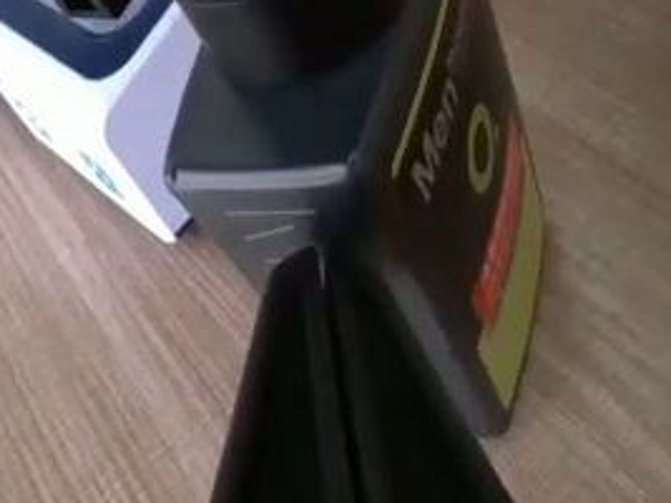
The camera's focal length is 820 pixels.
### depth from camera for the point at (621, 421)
182mm

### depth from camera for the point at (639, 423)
180mm

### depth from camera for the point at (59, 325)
254mm

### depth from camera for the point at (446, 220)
131mm

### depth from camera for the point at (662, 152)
215mm

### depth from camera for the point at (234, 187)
115mm

